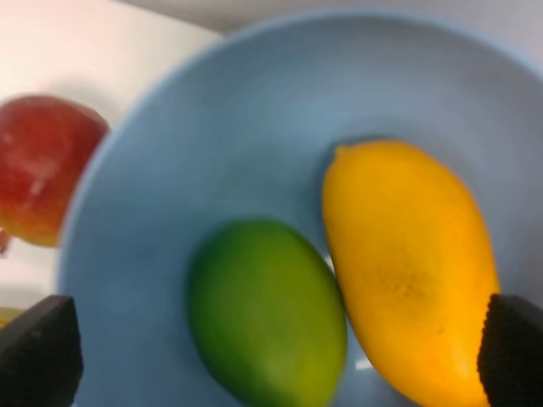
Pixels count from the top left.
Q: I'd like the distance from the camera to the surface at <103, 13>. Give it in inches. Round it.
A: Roughly 12 in.
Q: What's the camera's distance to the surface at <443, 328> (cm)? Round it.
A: Roughly 19 cm.
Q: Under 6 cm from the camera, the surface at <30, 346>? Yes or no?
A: No.
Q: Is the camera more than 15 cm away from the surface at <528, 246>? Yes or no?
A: Yes.
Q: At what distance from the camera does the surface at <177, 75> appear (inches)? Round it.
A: Roughly 7 in.
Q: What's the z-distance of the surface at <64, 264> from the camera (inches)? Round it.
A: Roughly 7 in.
